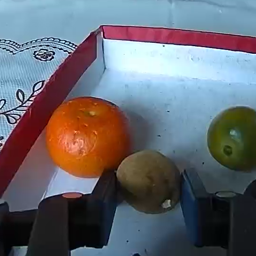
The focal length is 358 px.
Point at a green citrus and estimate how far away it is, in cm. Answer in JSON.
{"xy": [239, 139], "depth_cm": 16.7}
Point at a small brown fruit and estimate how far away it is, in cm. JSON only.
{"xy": [148, 181], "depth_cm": 13.8}
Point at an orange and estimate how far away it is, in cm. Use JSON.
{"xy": [87, 136], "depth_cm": 15.9}
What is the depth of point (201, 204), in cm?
10.4
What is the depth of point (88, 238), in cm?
10.0
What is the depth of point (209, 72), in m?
0.24
